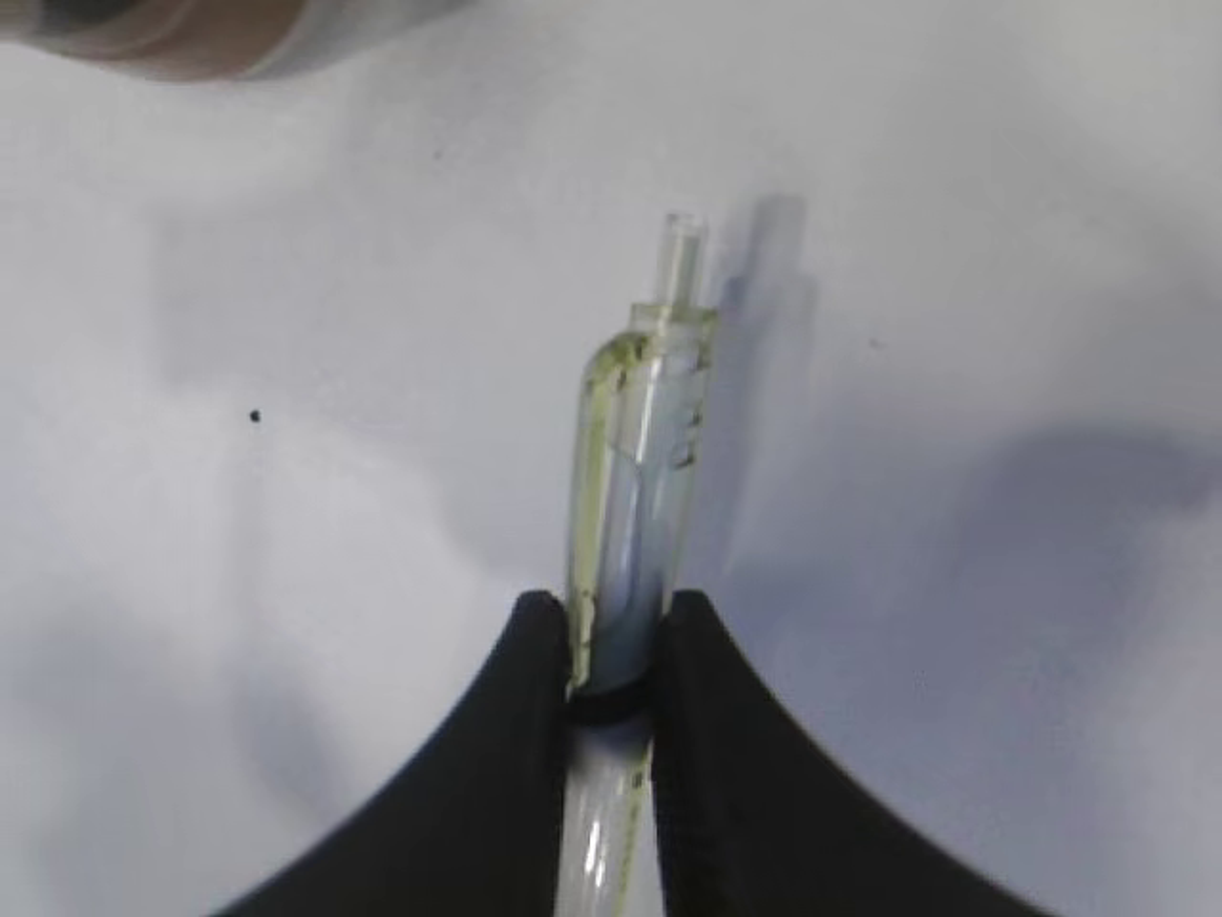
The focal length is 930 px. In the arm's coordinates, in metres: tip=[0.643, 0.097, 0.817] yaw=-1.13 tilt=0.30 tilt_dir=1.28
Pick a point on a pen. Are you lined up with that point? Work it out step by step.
Pen: at (632, 478)
Spot straight below the gripper: (632, 561)
Error right in the image ≈ 0.001 m
Error up in the image ≈ 0.017 m
Image right, in the arm's axes = (cos(yaw), sin(yaw)) = (cos(-1.13), sin(-1.13)) = (0.427, -0.904)
Image up, in the arm's axes = (-sin(yaw), cos(yaw)) = (0.904, 0.427)
Move = error right × image right + error up × image up = 0.001 × (0.427, -0.904) + 0.017 × (0.904, 0.427) = (0.016, 0.006) m
Target = tip + move = (0.643, 0.097) + (0.016, 0.006) = (0.659, 0.103) m
Distance to move = √(0.016² + 0.006²) = 0.017 m
Lined up (within 0.02 m)? 0.017 < 0.02, so yes
